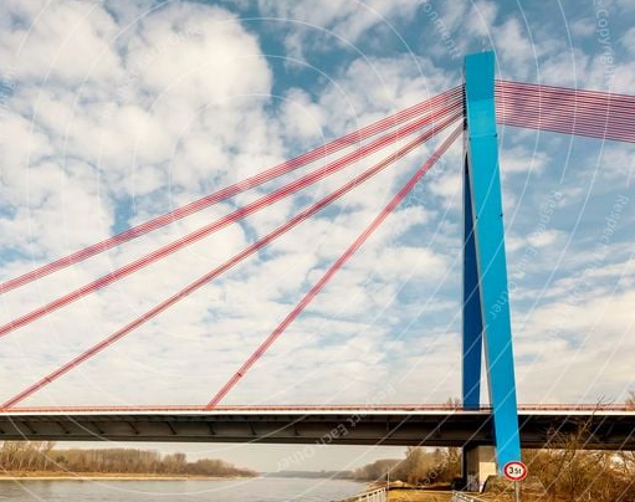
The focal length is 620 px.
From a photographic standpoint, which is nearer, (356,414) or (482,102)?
(482,102)

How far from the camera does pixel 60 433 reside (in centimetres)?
5138

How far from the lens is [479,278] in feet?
115

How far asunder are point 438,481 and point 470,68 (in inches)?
2252

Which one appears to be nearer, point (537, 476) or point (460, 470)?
point (537, 476)

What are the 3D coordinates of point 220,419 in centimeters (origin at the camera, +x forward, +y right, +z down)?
(4946, -774, 1318)

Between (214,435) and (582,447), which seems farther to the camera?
(214,435)

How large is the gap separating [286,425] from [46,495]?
4623 centimetres

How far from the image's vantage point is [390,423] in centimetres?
4918

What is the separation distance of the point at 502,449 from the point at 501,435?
2.20 ft

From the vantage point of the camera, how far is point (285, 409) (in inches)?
1918

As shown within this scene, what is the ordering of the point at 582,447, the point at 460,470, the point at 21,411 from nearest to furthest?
the point at 582,447
the point at 21,411
the point at 460,470

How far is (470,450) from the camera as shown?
5167cm

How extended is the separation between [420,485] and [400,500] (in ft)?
98.2

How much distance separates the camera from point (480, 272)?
111 feet

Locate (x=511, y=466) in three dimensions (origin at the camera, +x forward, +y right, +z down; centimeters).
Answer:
(1782, 510, 572)

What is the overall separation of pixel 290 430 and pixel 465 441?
13098mm

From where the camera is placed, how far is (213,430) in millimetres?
51439

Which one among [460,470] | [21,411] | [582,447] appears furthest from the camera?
[460,470]

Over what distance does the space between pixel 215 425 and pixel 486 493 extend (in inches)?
816

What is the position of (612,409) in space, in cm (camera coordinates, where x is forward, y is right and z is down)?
(4650, 2007, 1079)

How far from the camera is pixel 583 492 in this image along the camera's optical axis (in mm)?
26739

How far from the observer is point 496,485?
157 ft
